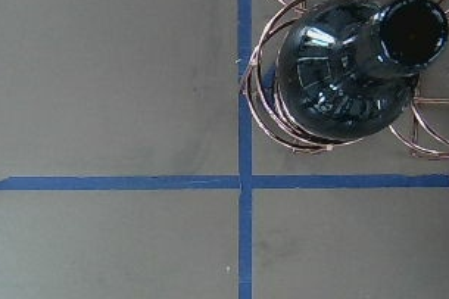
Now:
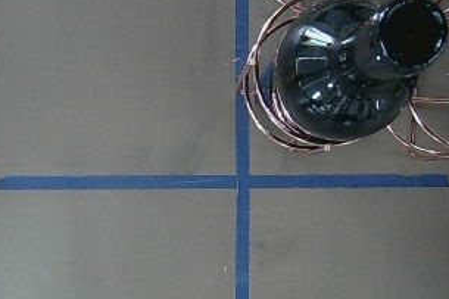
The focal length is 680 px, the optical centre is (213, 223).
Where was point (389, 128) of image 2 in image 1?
[391, 128]
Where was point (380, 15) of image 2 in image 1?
[381, 15]
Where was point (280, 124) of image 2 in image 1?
[282, 124]
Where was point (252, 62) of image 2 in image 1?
[254, 63]
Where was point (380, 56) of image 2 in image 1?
[381, 56]
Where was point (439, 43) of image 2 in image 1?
[440, 42]
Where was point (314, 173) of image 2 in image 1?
[316, 173]
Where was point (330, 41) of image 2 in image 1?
[331, 42]
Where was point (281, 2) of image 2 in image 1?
[283, 3]
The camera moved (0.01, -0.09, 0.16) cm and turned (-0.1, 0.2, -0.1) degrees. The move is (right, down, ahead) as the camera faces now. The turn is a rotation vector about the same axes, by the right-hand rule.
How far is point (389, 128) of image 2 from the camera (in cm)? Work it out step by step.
In image 1: (391, 128)
Lens distortion: small
Corrected for the turn = (391, 128) rotated by (0.1, -0.2, 0.1) degrees = (389, 127)
Shift in y = 127 - 128 = -1 px, too small to triangulate
Depth ≈ 49.4 cm
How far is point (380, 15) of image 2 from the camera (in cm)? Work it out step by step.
In image 1: (381, 15)
Lens distortion: small
Corrected for the turn = (381, 15) rotated by (0.1, -0.2, 0.1) degrees = (379, 14)
Shift in x = 379 - 380 = -1 px, too small to triangulate
Depth ≈ 24.7 cm
